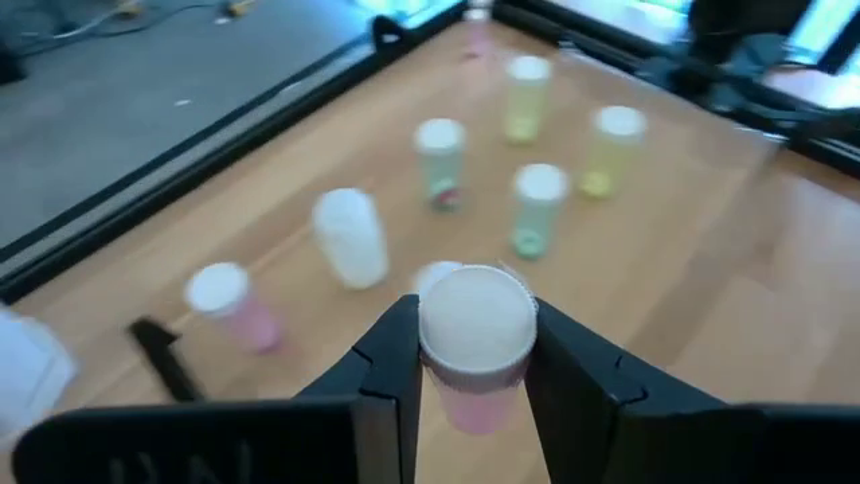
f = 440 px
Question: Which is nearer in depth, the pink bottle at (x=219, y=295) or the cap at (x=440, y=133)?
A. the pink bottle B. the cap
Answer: A

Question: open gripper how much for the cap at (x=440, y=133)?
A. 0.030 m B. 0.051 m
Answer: A

